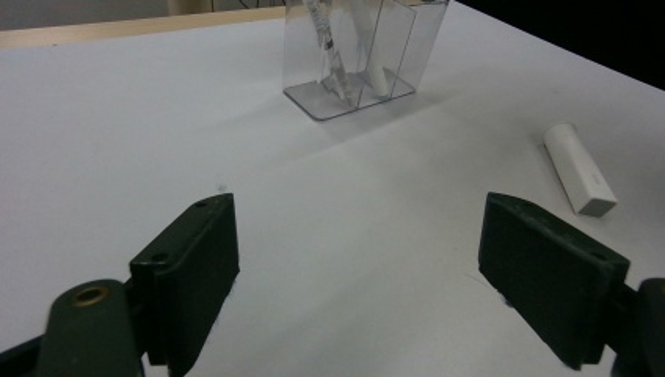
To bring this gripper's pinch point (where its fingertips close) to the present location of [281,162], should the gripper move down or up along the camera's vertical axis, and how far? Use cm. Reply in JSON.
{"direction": "up", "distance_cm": 2.6}

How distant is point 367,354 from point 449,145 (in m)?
0.191

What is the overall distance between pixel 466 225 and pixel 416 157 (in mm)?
69

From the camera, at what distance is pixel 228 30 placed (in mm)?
389

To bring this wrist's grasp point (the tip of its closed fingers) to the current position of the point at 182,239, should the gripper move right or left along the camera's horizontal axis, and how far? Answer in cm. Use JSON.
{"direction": "left", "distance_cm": 4.1}

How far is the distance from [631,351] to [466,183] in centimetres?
20.2

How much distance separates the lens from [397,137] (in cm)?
28.4

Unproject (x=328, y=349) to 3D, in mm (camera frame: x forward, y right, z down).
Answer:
(156, -2, 74)

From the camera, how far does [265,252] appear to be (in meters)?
0.189

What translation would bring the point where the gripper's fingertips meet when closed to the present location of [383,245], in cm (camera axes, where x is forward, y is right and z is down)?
(8.9, 2.1, 2.6)

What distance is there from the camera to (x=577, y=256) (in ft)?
0.222

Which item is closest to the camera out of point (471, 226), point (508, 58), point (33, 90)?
point (471, 226)

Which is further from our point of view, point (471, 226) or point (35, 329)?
point (471, 226)

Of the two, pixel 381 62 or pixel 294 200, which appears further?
pixel 381 62

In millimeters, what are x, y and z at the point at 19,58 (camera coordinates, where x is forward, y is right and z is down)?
(287, -265, -110)

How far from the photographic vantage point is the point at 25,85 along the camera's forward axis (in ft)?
0.863

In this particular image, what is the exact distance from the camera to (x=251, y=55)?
351 mm

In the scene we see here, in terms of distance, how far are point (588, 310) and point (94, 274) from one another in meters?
0.194

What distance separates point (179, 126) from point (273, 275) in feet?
0.478

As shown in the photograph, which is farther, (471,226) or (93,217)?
(471,226)

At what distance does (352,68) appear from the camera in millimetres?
263

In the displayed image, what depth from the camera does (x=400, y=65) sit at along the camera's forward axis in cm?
29.8

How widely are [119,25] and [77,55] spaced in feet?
0.412

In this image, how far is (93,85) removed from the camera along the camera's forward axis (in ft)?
0.906

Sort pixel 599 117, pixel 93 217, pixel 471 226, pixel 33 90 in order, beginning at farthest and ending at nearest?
pixel 599 117
pixel 33 90
pixel 471 226
pixel 93 217

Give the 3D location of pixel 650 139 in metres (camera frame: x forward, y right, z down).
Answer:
(0.345, 0.325, -0.051)

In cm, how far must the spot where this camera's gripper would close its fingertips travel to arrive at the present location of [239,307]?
8.9
